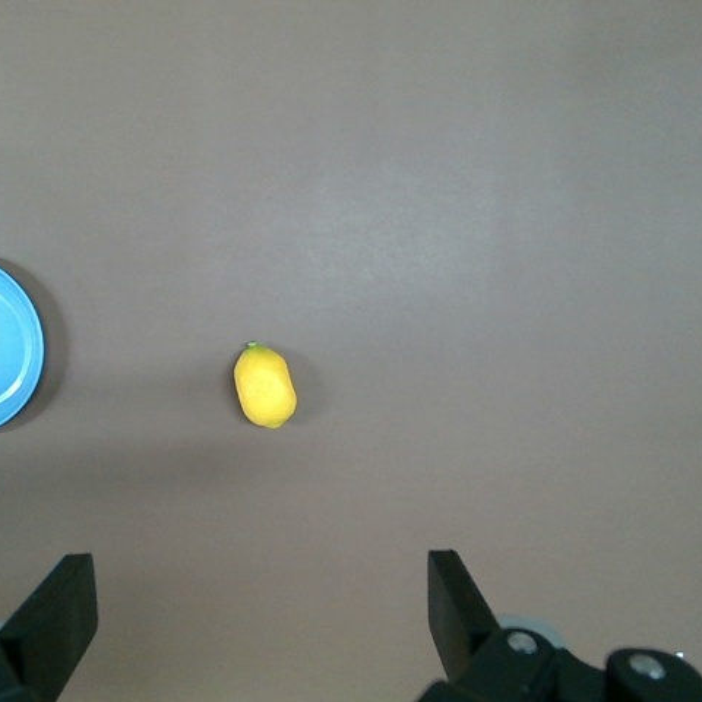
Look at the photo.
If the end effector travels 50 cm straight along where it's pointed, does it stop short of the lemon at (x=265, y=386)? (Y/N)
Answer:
N
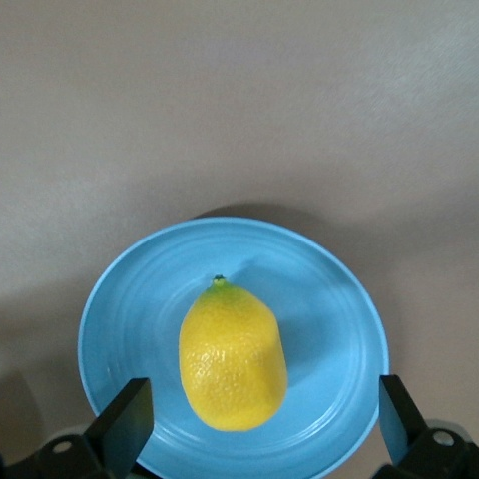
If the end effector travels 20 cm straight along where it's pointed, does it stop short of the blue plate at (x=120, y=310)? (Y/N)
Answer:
N
